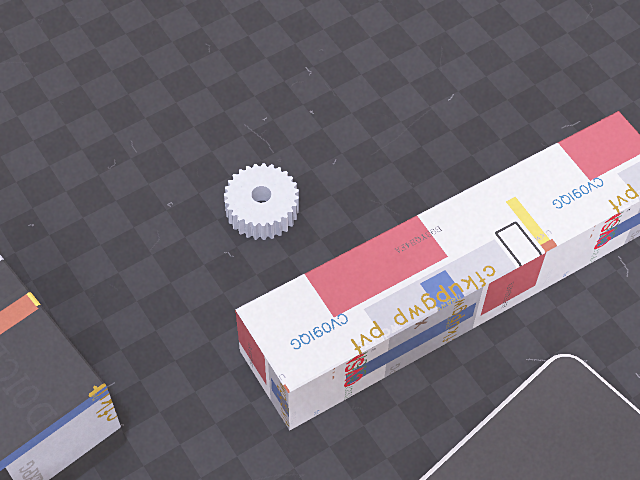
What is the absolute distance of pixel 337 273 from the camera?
1.692 feet

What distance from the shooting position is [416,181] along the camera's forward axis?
0.59 m

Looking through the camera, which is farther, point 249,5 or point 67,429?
point 249,5

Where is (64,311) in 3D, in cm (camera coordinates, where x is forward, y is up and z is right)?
(55.2, -3.2, -11.6)

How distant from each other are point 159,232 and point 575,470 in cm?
21.7

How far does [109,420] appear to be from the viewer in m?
0.49

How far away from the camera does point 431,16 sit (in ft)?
2.11

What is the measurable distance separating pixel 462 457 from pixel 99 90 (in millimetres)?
261

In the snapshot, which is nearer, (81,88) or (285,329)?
(285,329)

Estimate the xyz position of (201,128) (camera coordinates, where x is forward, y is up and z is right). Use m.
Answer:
(0.605, 0.055, -0.059)

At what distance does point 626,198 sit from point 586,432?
0.10 metres

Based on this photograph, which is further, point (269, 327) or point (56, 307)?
point (56, 307)

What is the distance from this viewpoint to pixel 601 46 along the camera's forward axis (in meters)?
0.63

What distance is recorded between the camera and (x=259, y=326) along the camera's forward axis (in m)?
0.50

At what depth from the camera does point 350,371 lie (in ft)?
1.67

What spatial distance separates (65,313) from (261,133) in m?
0.13

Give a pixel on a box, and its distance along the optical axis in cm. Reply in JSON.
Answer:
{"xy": [443, 271], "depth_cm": 51.7}

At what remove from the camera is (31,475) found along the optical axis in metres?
0.48
